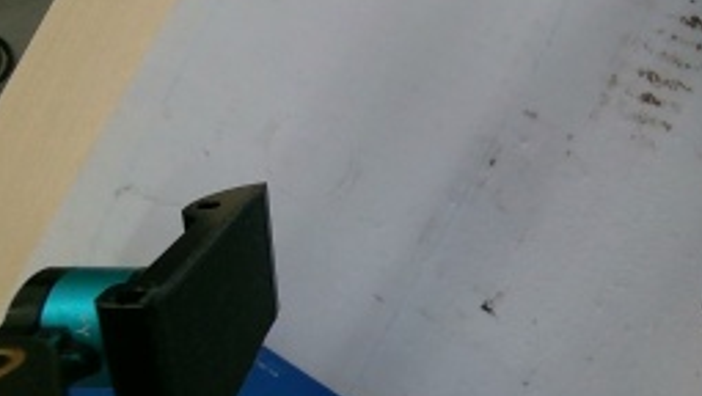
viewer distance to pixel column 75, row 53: 15.9 inches
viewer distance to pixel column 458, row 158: 12.4 inches
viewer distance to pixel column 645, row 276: 11.1 inches
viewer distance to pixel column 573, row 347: 11.4 inches
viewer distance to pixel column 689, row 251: 10.9 inches
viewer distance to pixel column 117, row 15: 15.7 inches
